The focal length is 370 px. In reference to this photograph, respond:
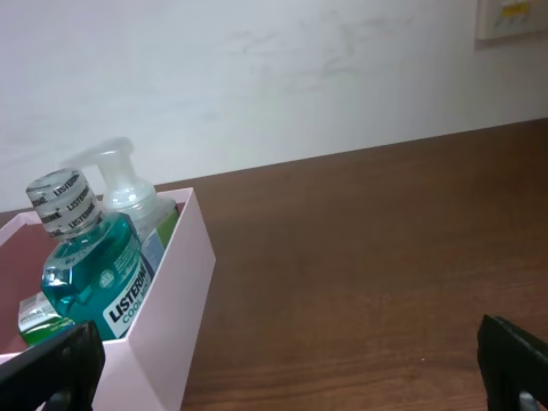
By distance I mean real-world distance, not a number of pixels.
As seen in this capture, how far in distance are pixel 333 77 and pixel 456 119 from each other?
0.726 feet

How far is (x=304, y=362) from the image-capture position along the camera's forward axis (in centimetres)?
28.7

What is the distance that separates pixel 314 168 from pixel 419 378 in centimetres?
37.8

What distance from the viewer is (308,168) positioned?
593 millimetres

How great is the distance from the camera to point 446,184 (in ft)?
1.570

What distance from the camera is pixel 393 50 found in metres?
0.552

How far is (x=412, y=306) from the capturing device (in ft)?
1.034

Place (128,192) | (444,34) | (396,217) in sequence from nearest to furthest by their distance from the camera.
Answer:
1. (128,192)
2. (396,217)
3. (444,34)

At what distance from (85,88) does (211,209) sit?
0.901 feet

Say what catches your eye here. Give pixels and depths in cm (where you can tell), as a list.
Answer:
- container [175,298]: 29.2 cm
- white wall [259,69]: 55.9 cm
- wall plate [536,14]
- mouthwash bottle [89,268]: 22.0 cm

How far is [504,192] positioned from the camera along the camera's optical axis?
440 millimetres

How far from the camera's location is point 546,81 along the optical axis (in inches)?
22.93

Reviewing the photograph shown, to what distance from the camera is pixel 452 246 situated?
1.227 feet

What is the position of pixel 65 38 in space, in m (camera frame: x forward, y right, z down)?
(0.529, -0.298, -0.239)

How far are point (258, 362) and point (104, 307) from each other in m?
0.129

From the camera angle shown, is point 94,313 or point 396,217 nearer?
point 94,313

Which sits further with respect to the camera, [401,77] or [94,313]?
[401,77]

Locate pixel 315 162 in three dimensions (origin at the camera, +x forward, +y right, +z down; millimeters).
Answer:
(611, 69, -71)
